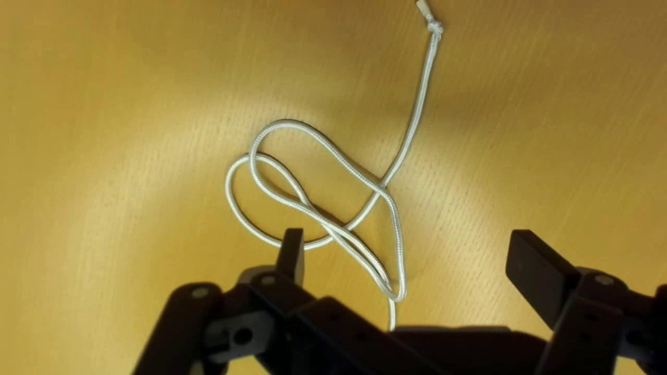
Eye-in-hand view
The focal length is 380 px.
distance from the surface at column 186, row 289 to the surface at column 46, row 274: 38 centimetres
more remote of the surface at column 46, row 274 and the surface at column 186, row 289: the surface at column 46, row 274
farther from viewpoint the surface at column 43, row 328 vs the surface at column 632, row 66: the surface at column 43, row 328
depth to the surface at column 456, row 187: 33 centimetres
the surface at column 268, row 47 depth value: 31 centimetres
measured distance the surface at column 632, row 66 to the surface at column 221, row 141: 34 centimetres
the surface at column 221, row 141 camera range: 34 centimetres
d(the surface at column 456, row 187, the surface at column 43, row 328): 45 centimetres
